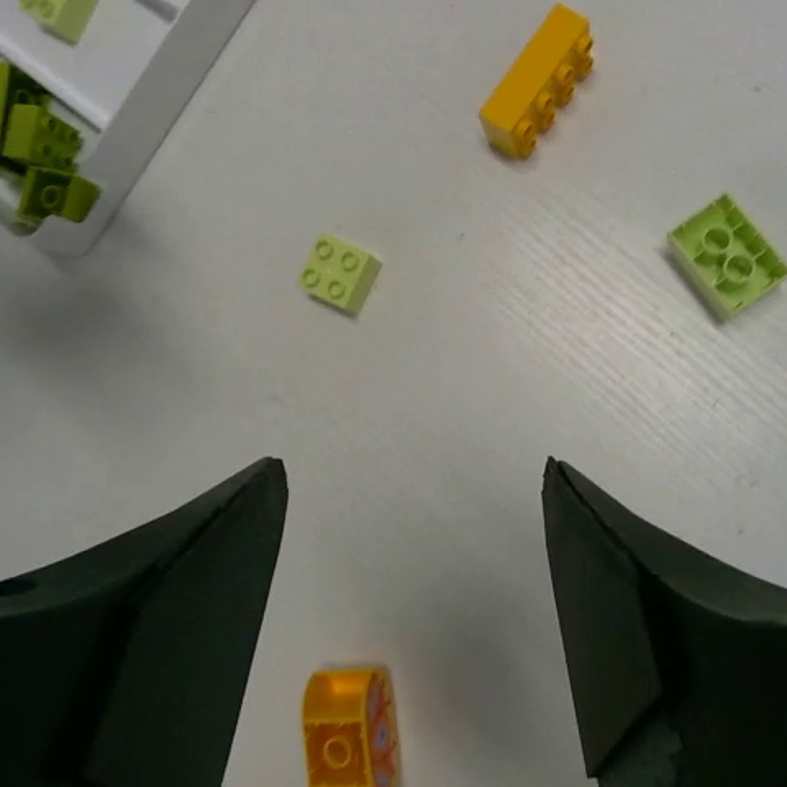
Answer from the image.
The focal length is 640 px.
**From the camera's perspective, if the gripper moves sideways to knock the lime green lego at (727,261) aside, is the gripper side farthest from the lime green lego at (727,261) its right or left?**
left

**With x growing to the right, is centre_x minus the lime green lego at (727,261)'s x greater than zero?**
no

